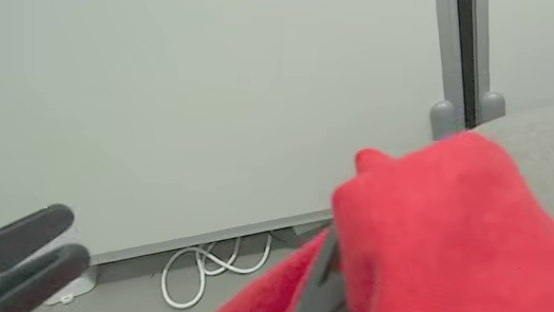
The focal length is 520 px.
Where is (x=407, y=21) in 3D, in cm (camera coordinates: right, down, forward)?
(18.6, -19.3, 73.1)

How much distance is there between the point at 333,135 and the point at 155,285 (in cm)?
43.2

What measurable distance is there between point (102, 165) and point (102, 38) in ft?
0.680

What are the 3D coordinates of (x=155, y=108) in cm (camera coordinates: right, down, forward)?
(-17.6, -7.0, 82.3)

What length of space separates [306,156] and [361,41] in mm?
206

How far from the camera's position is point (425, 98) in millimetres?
790

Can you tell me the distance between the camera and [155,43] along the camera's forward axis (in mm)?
772

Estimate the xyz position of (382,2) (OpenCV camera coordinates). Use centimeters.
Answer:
(14.7, -21.5, 72.2)

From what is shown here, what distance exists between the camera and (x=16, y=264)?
0.198m

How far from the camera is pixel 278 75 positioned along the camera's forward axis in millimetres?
785

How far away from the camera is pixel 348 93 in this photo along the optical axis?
792 mm

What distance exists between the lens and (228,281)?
0.923m

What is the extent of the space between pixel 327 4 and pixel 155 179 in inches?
15.49

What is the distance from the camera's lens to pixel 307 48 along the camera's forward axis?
0.760 m

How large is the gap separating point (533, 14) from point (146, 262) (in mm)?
816

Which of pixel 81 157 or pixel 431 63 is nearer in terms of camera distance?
pixel 431 63

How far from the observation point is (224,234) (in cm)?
93.7

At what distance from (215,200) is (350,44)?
0.348 meters

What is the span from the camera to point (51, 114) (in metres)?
0.836
